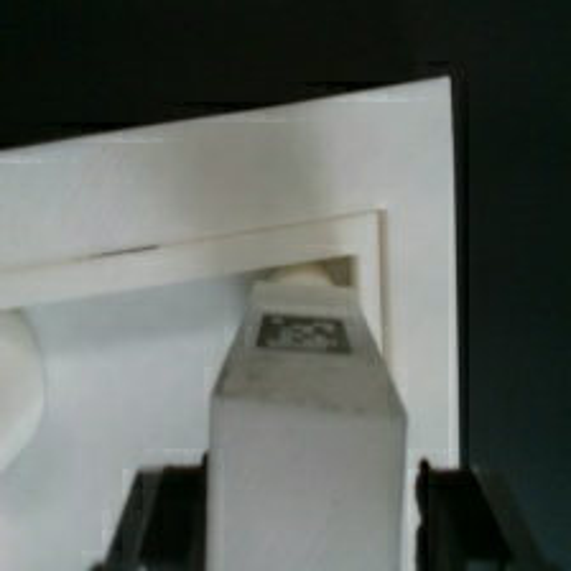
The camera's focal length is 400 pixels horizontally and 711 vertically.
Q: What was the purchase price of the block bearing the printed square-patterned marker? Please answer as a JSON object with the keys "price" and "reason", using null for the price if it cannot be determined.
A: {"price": null, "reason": "The purchase price cannot be determined from the photo."}
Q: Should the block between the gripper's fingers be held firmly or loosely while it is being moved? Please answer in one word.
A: Firmly
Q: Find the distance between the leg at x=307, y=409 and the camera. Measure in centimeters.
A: 5.7 centimetres
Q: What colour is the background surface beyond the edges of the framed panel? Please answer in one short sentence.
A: The background surface is black.
